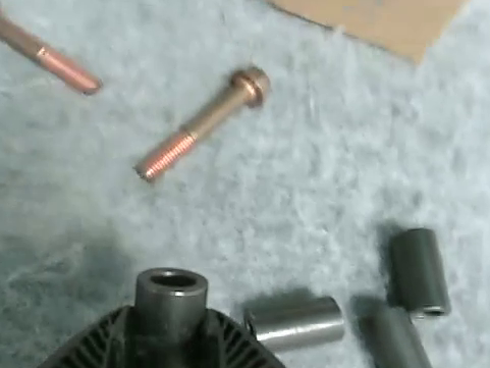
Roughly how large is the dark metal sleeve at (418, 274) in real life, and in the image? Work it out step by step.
Actual size: about 3.4 cm
Edge pixels: (410, 230), (426, 315)
Size in pixels = sqrt((426 - 410)^2 + (315 - 230)^2) = 86 px
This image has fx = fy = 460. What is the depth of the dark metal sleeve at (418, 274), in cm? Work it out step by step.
Distance from the camera = focal length * actual size / size in pixels = 460 * 3.4 / 86 = 18.2 cm
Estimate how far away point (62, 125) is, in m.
0.209
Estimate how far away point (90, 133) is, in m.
0.208
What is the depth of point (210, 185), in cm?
20.3
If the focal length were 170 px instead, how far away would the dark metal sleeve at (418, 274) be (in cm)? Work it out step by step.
Distance from the camera = focal length * actual size / size in pixels = 170 * 3.4 / 86 = 6.7 cm
